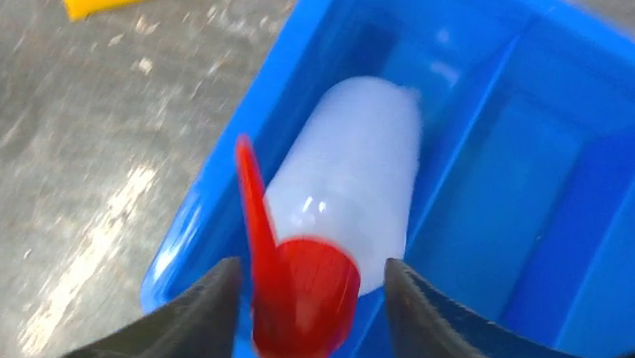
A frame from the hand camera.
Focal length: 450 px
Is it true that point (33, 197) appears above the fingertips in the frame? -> yes
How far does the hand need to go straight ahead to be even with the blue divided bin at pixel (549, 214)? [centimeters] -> approximately 8.8 cm
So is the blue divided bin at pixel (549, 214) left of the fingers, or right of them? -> right
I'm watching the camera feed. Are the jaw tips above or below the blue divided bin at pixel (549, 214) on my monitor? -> below
